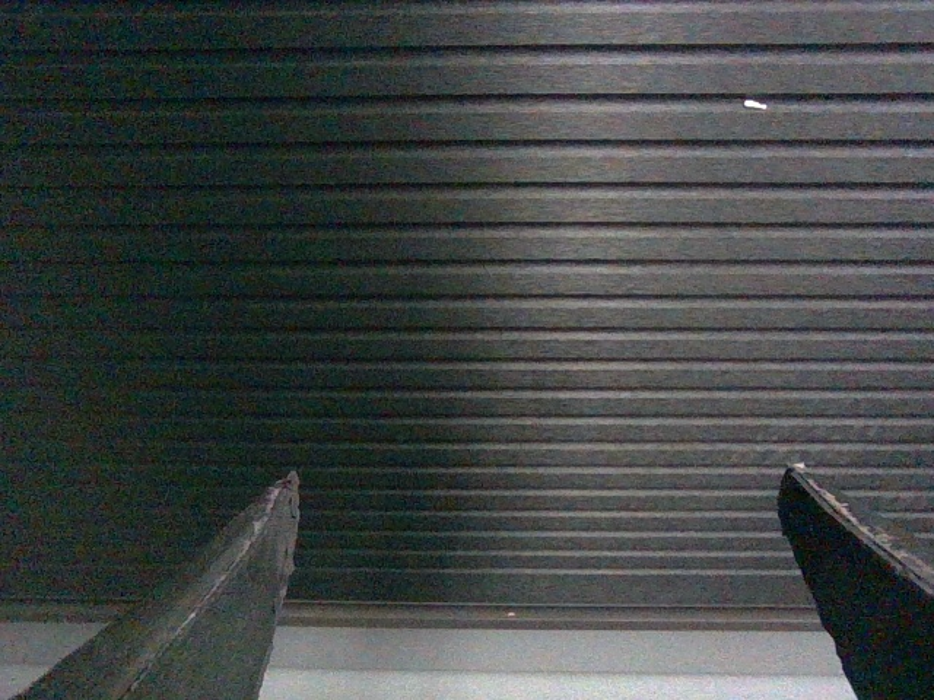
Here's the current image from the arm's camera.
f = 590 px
Measured left/right from the fingertips, the small white fleck at pixel (755, 105) sits 5.3 inches right.
The forward offset of the small white fleck at pixel (755, 105) from the gripper's fingertips along the approach axis is 10.3 inches.
According to the wrist camera, the small white fleck at pixel (755, 105) sits relative to the claw's center line at 1.3 inches up.
